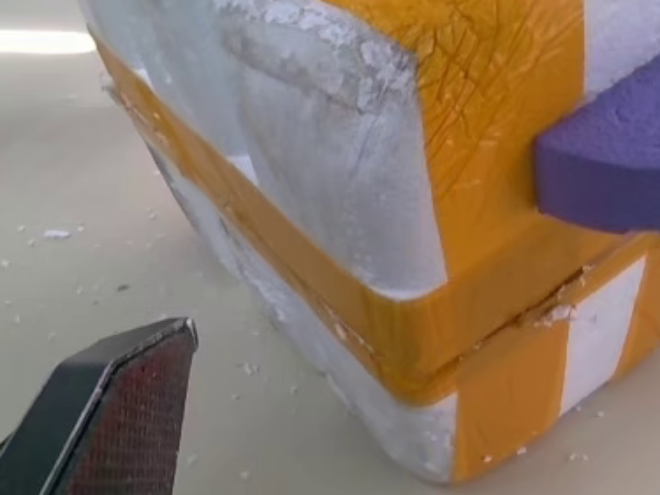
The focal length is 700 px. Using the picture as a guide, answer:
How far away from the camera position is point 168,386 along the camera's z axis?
0.090 metres

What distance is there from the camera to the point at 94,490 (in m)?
0.066

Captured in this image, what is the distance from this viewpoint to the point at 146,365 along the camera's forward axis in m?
0.085

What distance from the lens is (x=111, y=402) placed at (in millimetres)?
73
